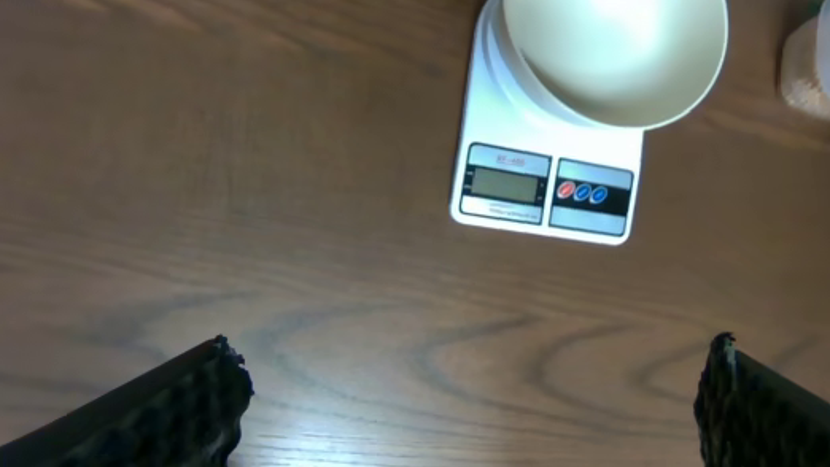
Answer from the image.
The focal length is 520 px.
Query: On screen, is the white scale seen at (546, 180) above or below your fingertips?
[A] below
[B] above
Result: B
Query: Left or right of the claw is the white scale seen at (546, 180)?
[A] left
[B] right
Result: B
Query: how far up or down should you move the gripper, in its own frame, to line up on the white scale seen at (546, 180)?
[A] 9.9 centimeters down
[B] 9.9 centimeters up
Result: A
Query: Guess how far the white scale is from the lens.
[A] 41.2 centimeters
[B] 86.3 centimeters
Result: A
